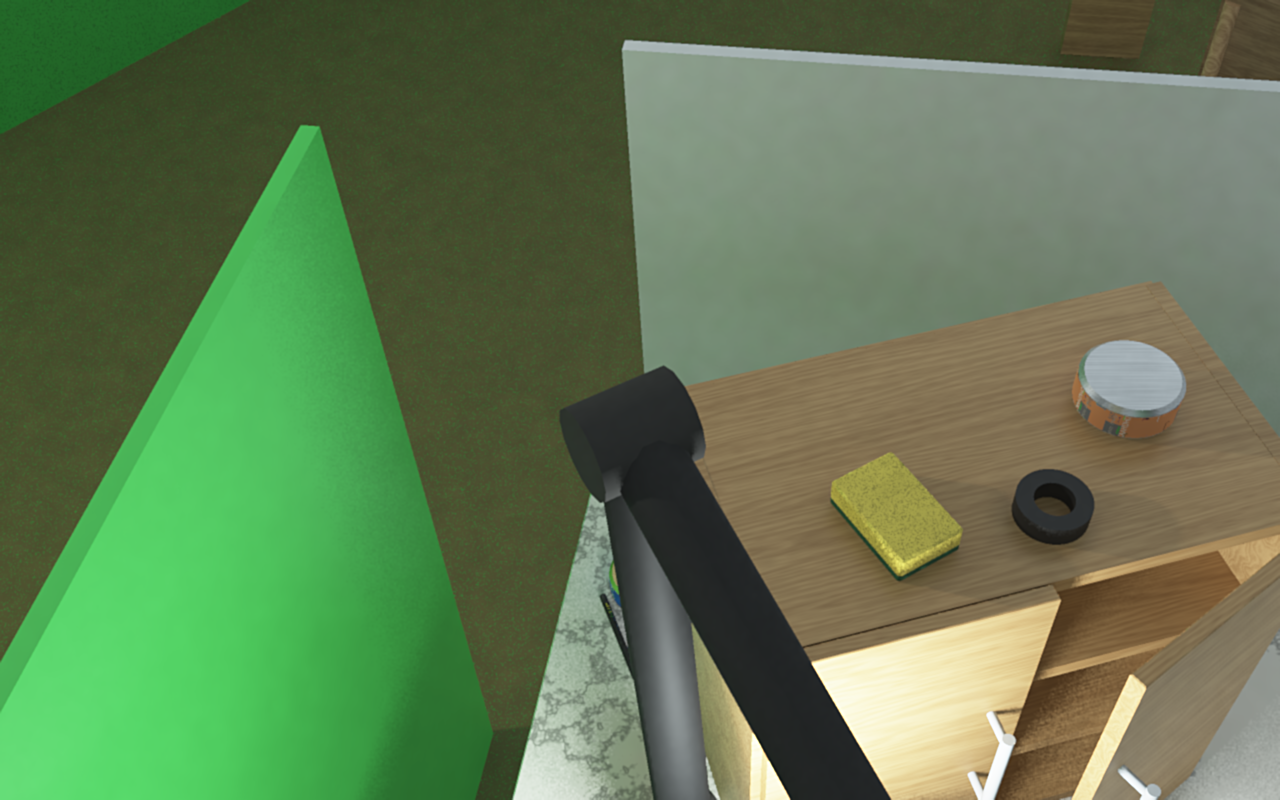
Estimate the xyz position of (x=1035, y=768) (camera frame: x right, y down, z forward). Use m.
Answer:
(0.405, 0.377, 1.344)

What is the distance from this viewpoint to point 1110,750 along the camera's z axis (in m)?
1.009

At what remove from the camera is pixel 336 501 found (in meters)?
1.489

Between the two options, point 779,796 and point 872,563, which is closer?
point 872,563

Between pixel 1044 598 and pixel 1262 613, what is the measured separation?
19.4cm

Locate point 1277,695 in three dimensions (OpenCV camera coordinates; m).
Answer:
(0.680, 0.315, 1.401)

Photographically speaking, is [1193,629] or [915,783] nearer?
[1193,629]

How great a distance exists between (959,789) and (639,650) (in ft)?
1.449

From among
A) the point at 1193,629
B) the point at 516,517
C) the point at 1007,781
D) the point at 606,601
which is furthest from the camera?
the point at 516,517

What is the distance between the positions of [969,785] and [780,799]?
0.202 m

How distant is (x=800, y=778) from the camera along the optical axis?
70.2cm

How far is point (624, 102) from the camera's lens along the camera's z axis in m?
3.538

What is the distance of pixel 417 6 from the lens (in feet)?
12.783

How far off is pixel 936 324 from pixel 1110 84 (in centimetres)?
43.6

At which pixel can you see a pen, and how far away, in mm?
[616, 630], 1483 mm

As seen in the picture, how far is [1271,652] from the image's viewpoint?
1.434 m

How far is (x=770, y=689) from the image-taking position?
0.717m

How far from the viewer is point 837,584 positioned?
99.9 cm
